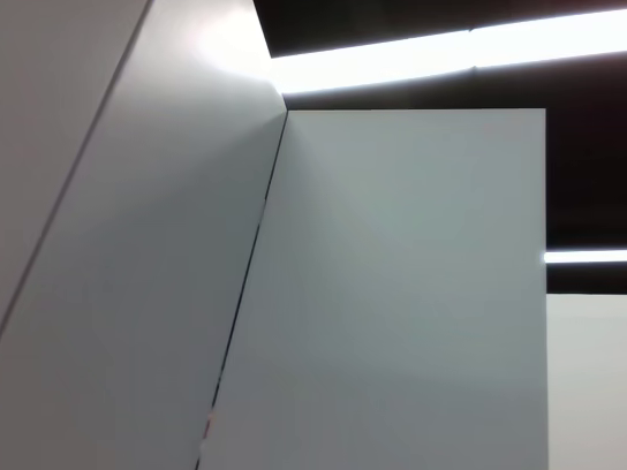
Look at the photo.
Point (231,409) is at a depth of 34.2 inches.
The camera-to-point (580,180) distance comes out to 162.4 inches.
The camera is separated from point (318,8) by 148.5 inches.
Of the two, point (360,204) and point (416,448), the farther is point (360,204).
